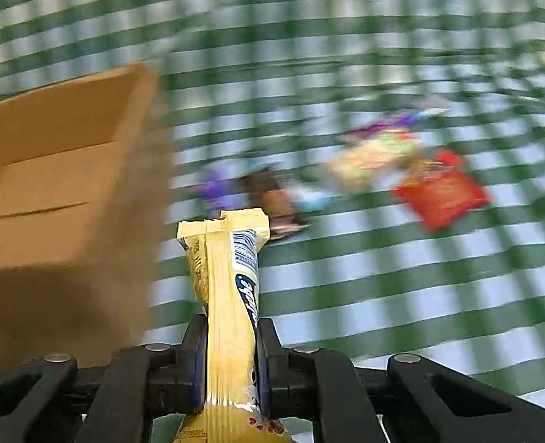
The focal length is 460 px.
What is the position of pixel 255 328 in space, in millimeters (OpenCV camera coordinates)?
(-5, 31, 129)

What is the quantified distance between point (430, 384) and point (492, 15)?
0.726 m

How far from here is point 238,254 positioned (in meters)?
0.153

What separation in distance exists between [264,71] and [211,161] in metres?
0.172

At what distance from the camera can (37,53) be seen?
0.655 metres

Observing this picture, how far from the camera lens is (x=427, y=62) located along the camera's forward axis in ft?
2.109

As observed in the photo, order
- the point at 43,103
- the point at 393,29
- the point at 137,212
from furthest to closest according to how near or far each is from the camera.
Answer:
the point at 393,29, the point at 43,103, the point at 137,212

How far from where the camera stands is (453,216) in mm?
427

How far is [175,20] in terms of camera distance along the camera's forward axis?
0.643 m

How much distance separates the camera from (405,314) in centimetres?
36.0

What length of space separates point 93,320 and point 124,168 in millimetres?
140

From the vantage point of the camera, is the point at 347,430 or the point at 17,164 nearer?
the point at 347,430

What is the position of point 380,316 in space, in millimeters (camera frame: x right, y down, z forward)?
(89, 77, 365)

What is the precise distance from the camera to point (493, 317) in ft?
1.108

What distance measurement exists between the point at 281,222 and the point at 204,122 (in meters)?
0.256

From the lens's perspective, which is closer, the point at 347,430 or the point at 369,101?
the point at 347,430

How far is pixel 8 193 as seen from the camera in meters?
0.555

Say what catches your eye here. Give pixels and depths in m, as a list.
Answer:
- yellow bar (229,300): 0.136 m
